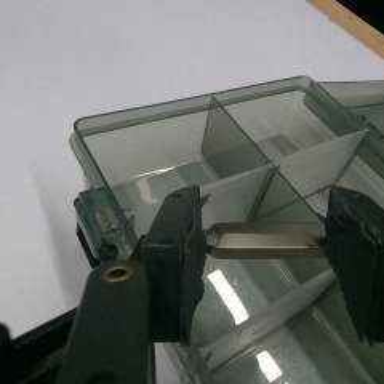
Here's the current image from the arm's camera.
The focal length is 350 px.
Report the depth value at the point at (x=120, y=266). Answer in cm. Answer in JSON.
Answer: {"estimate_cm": 7.0}
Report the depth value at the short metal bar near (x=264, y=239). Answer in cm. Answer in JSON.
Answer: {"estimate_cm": 8.9}
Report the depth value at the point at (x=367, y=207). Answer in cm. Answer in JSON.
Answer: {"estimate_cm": 8.0}
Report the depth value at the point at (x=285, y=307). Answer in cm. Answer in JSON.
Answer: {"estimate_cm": 11.1}
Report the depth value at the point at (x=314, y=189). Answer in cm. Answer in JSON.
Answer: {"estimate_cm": 18.5}
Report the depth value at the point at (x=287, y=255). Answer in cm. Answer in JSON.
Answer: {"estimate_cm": 8.8}
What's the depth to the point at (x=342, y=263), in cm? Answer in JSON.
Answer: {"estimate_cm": 8.0}
